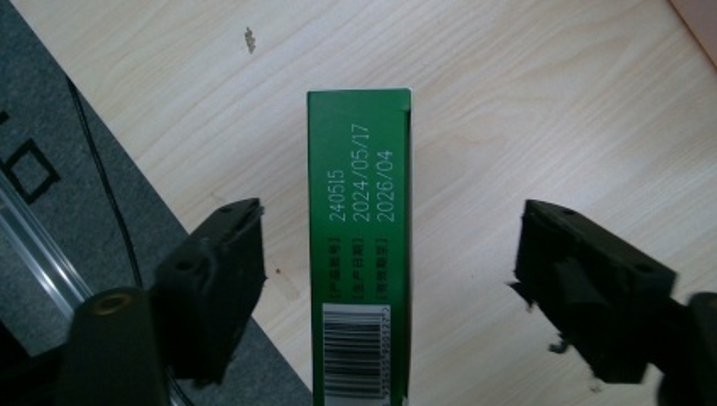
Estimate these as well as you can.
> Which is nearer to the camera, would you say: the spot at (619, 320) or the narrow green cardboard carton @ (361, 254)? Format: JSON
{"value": "spot at (619, 320)"}
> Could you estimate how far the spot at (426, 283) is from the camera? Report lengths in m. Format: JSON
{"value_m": 0.25}
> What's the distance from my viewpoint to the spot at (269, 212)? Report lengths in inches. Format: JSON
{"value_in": 10}
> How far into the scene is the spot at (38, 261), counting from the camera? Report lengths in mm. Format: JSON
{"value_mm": 917}
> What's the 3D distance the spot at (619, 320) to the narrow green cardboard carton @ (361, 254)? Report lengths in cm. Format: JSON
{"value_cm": 6}
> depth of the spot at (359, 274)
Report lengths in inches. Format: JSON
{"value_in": 4}
